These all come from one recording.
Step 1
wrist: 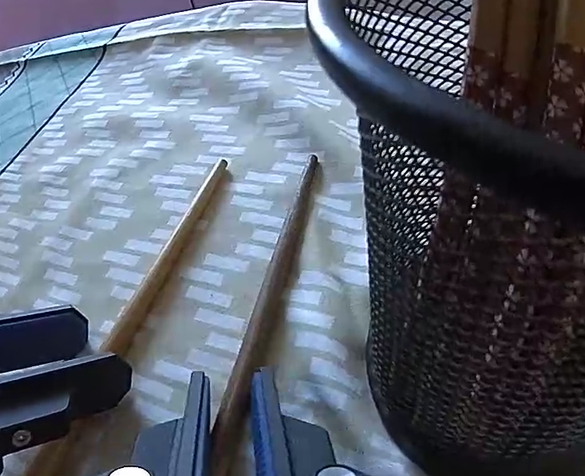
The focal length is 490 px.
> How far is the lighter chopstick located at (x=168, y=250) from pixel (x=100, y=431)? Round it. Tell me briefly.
~7cm
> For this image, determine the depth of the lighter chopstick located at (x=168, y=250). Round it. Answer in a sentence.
It's about 16cm away.
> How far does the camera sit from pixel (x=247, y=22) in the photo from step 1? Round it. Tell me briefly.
Roughly 26cm.
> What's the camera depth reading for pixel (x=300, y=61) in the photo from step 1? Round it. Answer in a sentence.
It's about 24cm away.
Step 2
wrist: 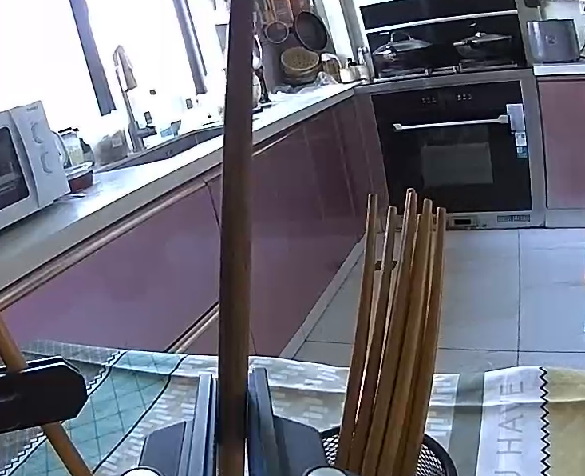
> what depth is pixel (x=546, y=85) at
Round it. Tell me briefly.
Somewhere near 199cm.
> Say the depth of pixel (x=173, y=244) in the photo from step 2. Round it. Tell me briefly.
Somewhere near 111cm.
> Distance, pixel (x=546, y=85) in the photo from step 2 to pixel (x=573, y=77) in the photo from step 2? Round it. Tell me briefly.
Close to 14cm.
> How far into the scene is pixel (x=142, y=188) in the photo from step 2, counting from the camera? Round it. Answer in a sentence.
Pixel (x=142, y=188) in the photo from step 2 sits about 103cm away.
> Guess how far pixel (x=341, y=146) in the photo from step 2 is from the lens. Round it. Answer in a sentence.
I'd estimate 223cm.
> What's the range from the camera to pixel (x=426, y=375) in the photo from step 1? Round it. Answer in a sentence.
The depth is 9cm.
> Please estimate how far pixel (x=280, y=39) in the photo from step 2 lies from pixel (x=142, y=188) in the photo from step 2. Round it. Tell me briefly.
Somewhere around 203cm.
